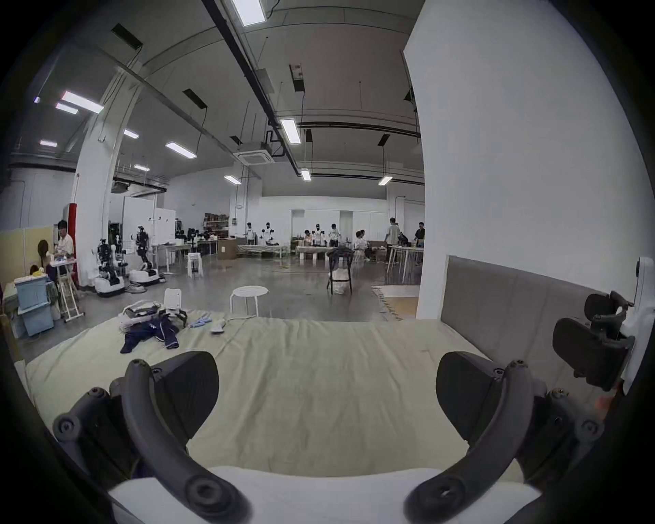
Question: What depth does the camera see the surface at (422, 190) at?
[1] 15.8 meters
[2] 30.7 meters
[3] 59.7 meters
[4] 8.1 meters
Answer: 4

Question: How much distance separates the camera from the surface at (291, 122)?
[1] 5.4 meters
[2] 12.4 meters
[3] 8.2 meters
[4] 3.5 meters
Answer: 4

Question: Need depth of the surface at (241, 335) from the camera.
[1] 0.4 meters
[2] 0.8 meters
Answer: 2

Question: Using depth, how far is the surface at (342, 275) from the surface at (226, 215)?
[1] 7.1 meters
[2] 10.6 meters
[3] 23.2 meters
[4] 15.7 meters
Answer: 1

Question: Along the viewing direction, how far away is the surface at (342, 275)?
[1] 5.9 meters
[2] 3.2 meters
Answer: 2

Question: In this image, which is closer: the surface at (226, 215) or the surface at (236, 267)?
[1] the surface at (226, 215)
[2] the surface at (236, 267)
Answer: 2

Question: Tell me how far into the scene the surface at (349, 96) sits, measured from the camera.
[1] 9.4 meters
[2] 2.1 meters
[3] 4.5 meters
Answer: 3

